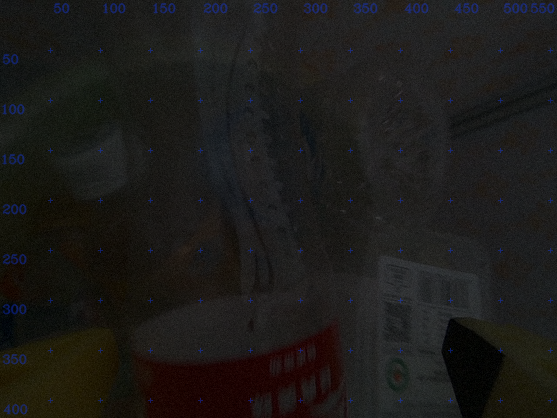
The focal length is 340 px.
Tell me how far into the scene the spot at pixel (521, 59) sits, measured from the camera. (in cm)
47.3 centimetres
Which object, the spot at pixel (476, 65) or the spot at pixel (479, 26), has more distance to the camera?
the spot at pixel (476, 65)
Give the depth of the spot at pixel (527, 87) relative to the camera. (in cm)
53.9 centimetres
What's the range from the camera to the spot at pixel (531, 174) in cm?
55.6 centimetres
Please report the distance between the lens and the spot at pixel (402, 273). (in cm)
15.7 centimetres
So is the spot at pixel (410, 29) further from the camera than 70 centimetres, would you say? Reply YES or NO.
NO
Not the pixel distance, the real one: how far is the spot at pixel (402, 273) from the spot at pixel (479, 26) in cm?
38.7 centimetres
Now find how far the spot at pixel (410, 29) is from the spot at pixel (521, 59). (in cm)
20.8 centimetres
